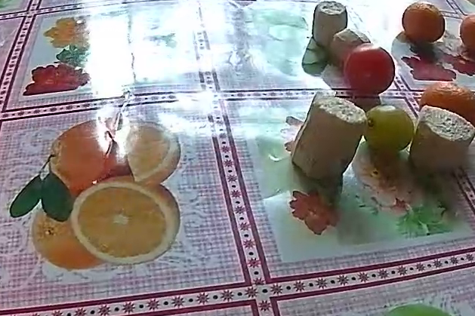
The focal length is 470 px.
Q1. Roughly how long would you say the beige corn-cob chunk at (335, 124) is in cm? Tell me briefly.
A1. Maybe 4.1 centimetres.

Q2. Camera-wise, the red tomato at (368, 65) or the beige corn-cob chunk at (335, 124), which is closer? Tell me briefly.
A2. The beige corn-cob chunk is closest.

Q3. Can I get the width of the red tomato at (368, 65) in cm? Tell me briefly.
A3. That'd be about 3.0 centimetres.

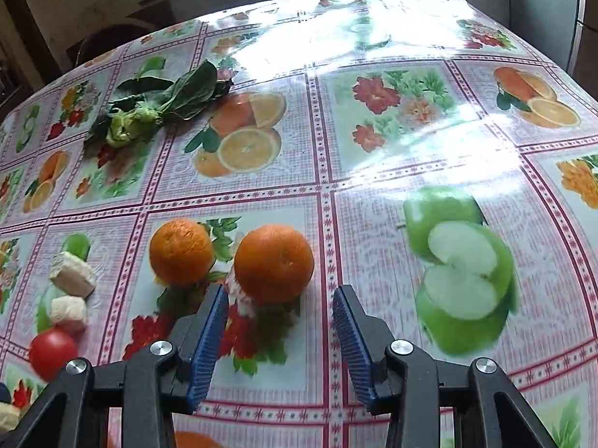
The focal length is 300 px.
Q4. Can I get the width of the orange at (274, 258) in cm? Tell me briefly.
A4. That'd be about 3.5 centimetres.

